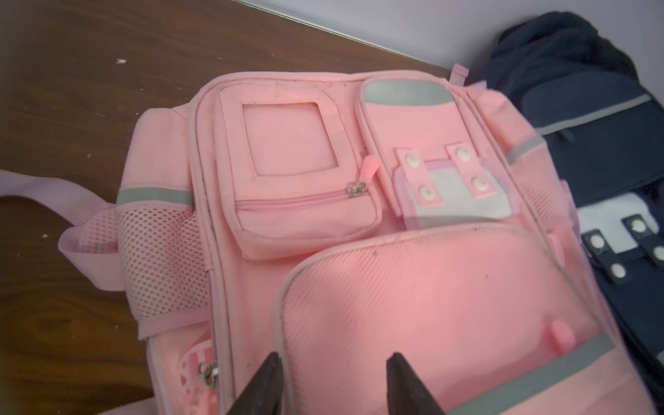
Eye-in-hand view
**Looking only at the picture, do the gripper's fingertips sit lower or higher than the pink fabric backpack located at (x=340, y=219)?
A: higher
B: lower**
B

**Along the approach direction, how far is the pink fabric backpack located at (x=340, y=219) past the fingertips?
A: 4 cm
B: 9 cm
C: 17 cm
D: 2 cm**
B

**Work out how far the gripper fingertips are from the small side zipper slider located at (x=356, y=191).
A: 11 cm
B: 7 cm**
A

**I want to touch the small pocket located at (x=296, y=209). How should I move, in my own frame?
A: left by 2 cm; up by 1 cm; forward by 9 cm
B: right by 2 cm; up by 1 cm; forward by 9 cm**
A

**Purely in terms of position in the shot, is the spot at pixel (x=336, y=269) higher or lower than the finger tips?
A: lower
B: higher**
B

